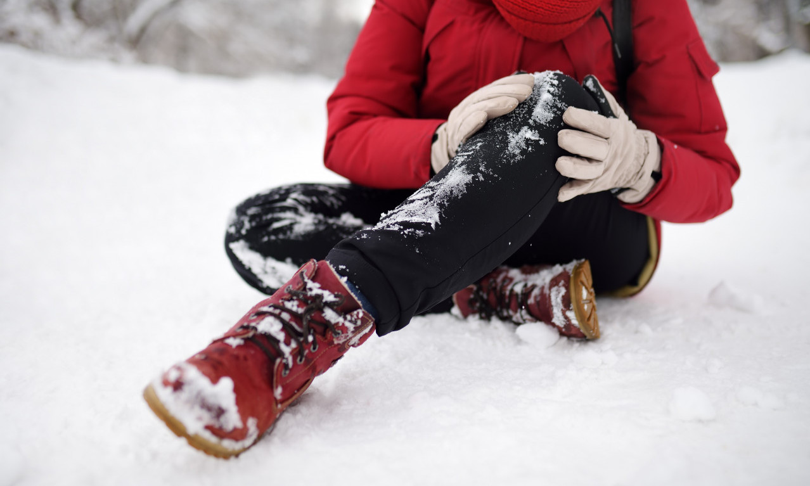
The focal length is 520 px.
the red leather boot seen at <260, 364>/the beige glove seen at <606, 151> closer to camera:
The red leather boot
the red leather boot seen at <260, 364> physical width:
10 cm
